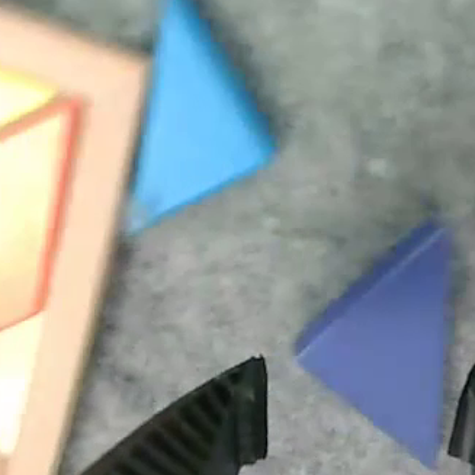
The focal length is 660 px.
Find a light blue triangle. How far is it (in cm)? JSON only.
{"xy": [191, 114], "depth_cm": 12.2}
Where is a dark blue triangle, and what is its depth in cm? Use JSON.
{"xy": [390, 336], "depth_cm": 13.5}
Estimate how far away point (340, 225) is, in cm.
14.0
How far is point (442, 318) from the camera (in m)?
0.133
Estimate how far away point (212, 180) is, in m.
0.127
